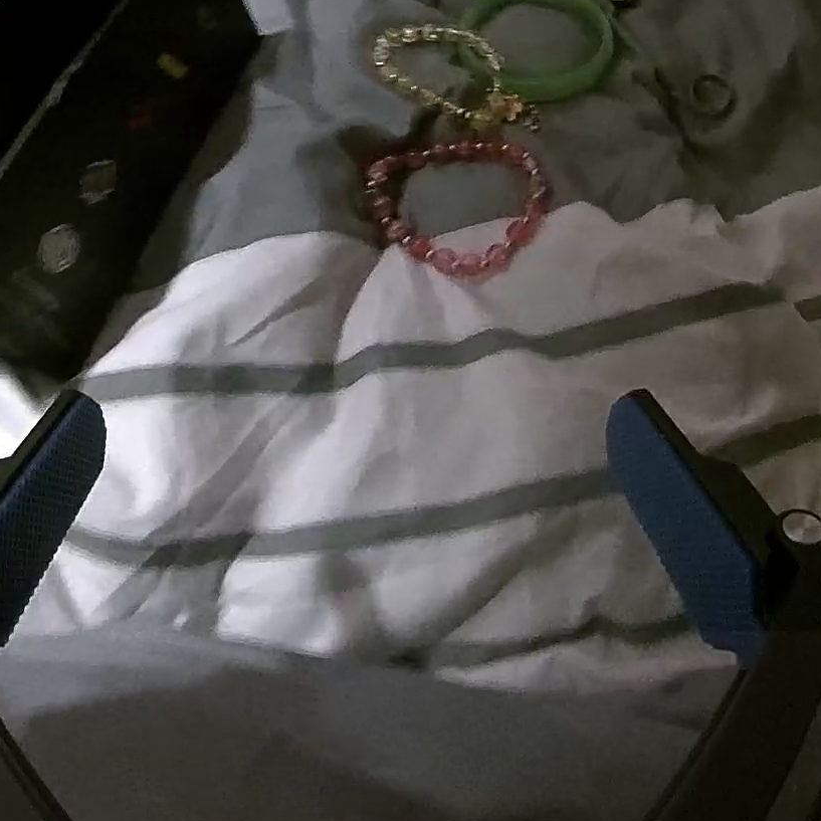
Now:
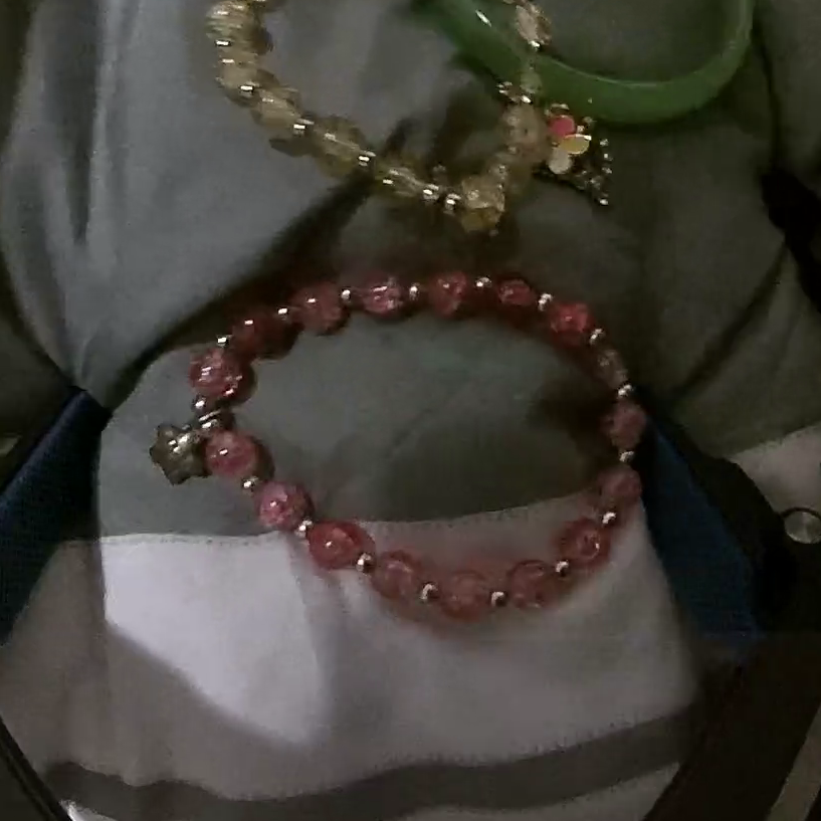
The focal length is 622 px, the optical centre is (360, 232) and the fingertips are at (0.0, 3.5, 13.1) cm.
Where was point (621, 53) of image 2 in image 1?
[543, 70]
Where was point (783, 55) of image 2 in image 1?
[639, 62]
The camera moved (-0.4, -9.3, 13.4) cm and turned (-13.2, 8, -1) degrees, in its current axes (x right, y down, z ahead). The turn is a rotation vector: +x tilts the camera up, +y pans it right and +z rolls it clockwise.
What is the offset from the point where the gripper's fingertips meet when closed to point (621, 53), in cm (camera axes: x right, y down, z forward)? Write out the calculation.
In image 1: (543, 70)
Lens distortion: noticeable, but triangulation still works here
Without the rotation = (543, 70) rotated by (13.2, -8, 1) degrees = (468, -85)
Shift in x = 468 - 621 = -153 px
Pixels from centre = 468 - 360 = 108 px
Depth = (focal length * move right - pixels from centre * move ahead) / shift = (622 * (-0.4) - 108 * 13.4) / (-153) = (-248.8 - 1447.2) / (-153) = -1696 / (-153) = 11.1 cm
Right of the camera: about 5.1 cm
Down from the camera: about -3.5 cm
Offset = (right, down, depth) - fingertips = (5.1, -3.5, 11.1) - (0.0, 3.5, 13.1) = (5.1, -7.0, -2.0) cm
Between the fingers? no
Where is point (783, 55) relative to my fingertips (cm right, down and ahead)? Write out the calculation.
In image 1: (639, 62)
Lens distortion: too large to triangulate
Depth by eye: about 11.3 cm
Right of the camera: about 9.6 cm
Down from the camera: about -4.0 cm
Offset = (right, down, depth) - fingertips = (9.6, -4.0, 11.3) - (0.0, 3.5, 13.1) = (9.6, -7.5, -1.8) cm
Between the fingers? no
